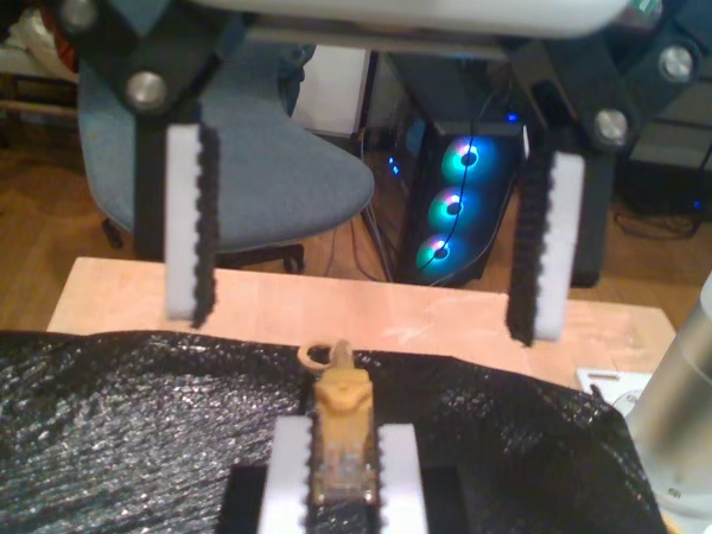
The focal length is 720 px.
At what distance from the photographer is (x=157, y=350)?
50.4cm

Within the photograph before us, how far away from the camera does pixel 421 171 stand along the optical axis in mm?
1746

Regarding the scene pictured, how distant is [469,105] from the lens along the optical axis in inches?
69.55

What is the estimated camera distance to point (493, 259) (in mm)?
2256

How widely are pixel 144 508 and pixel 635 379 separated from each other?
46.7 cm

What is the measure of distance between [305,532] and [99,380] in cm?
40.7

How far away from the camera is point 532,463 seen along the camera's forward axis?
0.484 m

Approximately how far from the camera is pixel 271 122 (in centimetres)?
158.4

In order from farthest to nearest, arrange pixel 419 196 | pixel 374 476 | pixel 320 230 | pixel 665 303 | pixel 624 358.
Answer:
1. pixel 665 303
2. pixel 419 196
3. pixel 320 230
4. pixel 624 358
5. pixel 374 476

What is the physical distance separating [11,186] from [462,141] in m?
1.377

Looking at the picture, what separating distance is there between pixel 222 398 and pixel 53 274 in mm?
1613

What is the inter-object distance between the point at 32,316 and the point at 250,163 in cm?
76.2

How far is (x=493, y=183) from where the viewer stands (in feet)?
5.854

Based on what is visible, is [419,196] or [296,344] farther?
[419,196]

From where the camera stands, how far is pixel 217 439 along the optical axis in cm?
45.8

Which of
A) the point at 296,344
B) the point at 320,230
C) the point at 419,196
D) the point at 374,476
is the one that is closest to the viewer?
the point at 374,476

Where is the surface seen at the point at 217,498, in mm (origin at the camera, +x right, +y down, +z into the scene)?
(-81, 136, 427)

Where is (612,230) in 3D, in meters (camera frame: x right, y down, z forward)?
(0.906, -0.127, 2.561)

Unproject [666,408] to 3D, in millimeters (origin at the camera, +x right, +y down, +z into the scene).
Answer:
(238, 109, 558)

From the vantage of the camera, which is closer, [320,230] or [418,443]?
[418,443]

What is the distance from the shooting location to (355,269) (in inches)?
82.91

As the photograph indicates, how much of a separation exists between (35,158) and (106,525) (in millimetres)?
2167
